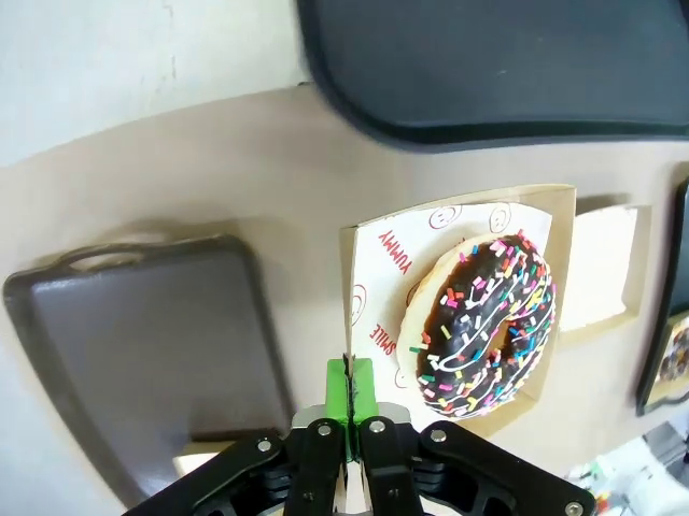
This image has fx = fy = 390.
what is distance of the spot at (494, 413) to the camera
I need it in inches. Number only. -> 8.1
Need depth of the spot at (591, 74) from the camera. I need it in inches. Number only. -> 11.7
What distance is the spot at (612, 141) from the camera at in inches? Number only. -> 12.5
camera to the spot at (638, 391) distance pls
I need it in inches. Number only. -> 17.7
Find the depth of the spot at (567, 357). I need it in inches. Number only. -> 16.1
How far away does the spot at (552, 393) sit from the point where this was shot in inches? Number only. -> 16.8
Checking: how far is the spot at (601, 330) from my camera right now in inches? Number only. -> 15.5
